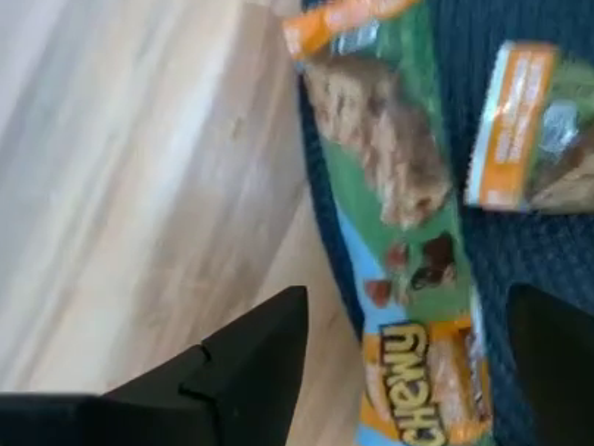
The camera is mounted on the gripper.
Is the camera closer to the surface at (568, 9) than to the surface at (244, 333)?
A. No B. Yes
A
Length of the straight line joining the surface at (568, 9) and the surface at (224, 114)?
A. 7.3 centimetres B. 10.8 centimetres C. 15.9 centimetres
B
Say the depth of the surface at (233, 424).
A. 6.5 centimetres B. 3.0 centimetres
A
